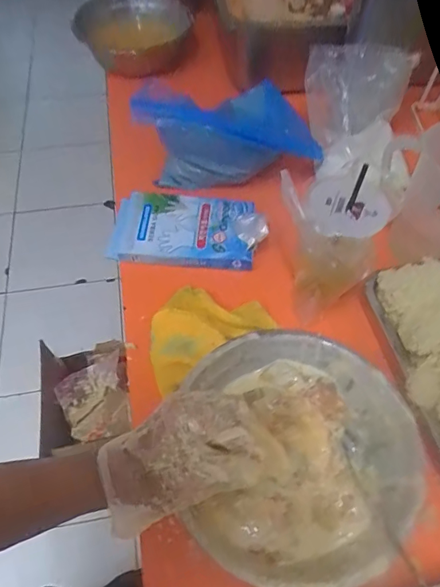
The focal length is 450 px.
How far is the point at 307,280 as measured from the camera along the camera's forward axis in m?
0.537

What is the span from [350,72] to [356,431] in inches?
20.63

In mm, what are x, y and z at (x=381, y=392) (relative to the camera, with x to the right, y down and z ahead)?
(164, 100, 452)

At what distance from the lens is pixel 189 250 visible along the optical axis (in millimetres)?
617

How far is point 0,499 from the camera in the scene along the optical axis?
354 mm

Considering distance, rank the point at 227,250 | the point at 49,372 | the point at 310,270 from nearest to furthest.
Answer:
the point at 310,270 < the point at 227,250 < the point at 49,372

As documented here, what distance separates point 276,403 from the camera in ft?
1.575

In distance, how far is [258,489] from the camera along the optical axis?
413 mm

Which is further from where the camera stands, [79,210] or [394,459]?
[79,210]

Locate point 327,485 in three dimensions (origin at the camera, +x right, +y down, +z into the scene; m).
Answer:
(0.105, 0.189, 0.439)

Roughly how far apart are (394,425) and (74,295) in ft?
4.899

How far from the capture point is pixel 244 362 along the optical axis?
1.632 feet

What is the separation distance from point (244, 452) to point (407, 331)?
0.243 m

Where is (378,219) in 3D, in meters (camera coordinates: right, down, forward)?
(0.168, -0.078, 0.472)

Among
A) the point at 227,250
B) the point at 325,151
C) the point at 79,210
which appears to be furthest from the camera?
the point at 79,210

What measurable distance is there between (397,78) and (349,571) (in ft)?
2.177

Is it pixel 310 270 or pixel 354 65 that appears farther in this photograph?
pixel 354 65

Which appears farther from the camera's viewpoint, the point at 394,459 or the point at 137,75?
the point at 137,75

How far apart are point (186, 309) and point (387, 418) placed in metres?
0.257

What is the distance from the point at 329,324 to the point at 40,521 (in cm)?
39.3

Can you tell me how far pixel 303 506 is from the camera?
43.1 centimetres

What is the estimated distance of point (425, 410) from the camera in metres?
0.465

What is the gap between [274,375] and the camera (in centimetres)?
50.1
